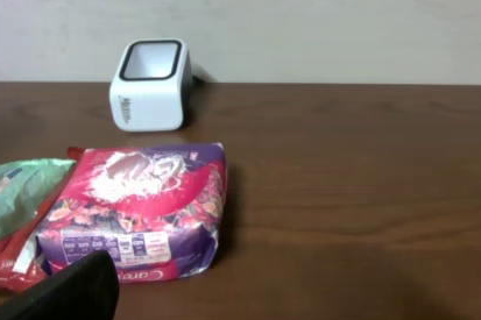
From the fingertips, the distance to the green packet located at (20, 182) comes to 341 millimetres.
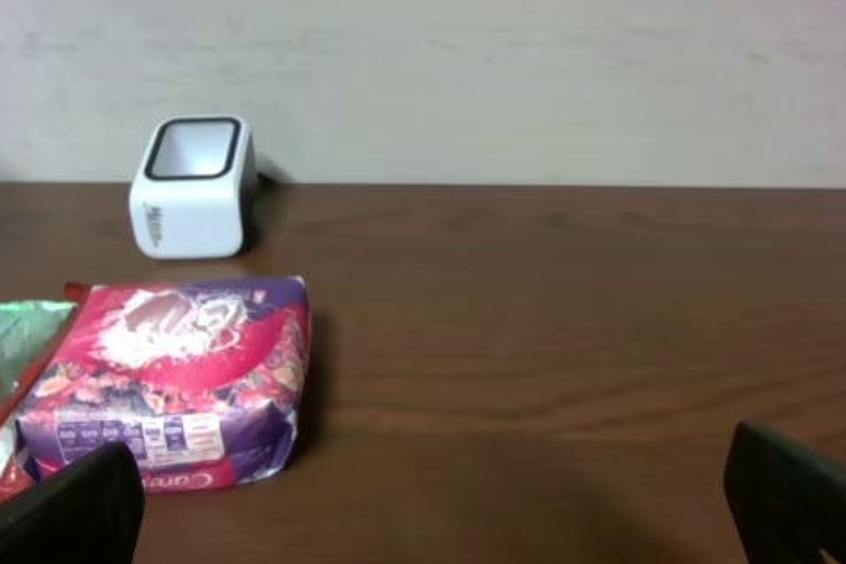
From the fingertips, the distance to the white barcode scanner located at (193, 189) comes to 420 millimetres.
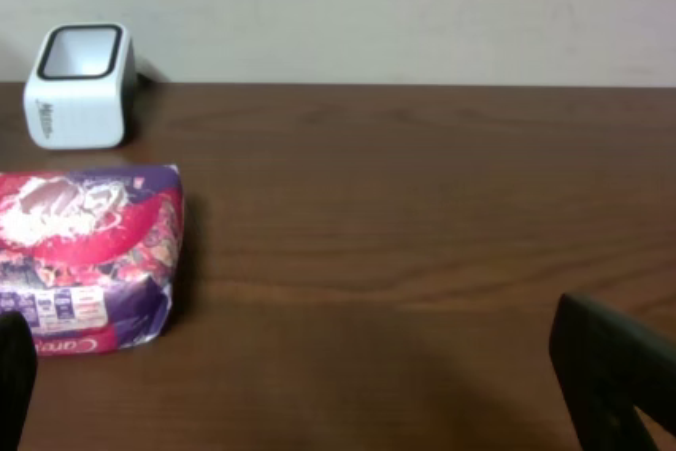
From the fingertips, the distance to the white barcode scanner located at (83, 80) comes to 425 millimetres.
